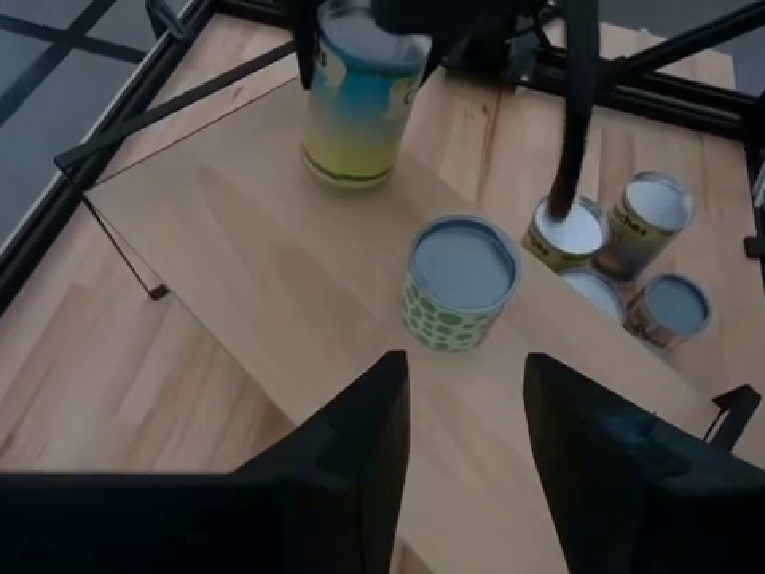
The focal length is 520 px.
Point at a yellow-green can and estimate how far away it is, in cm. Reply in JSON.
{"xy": [370, 61], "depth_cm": 28.1}
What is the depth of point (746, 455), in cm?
47.4
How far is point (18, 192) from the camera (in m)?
1.477
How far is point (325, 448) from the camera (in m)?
0.065
